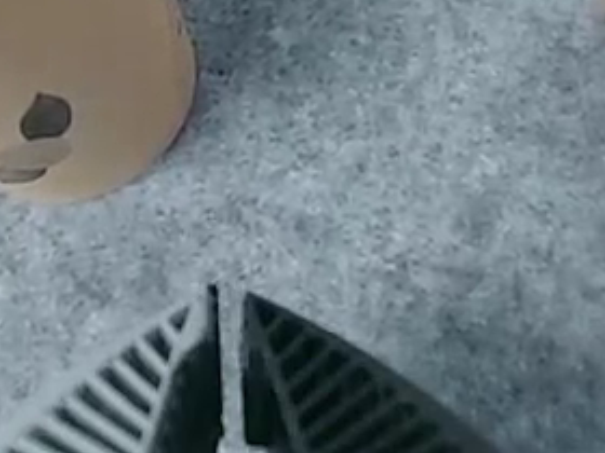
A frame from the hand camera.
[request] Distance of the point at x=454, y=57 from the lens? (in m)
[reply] 0.166 m
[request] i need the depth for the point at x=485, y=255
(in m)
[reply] 0.156 m
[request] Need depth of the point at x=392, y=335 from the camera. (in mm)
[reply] 155 mm
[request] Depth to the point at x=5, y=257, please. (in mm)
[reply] 171 mm
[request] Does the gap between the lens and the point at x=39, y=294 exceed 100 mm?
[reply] Yes
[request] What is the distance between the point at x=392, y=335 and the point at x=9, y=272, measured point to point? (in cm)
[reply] 6.7 cm
